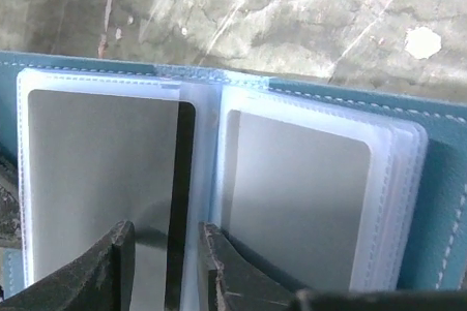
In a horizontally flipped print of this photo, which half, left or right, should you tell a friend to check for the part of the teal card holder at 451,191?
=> Left.
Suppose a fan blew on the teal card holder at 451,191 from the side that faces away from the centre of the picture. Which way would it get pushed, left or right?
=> Left.
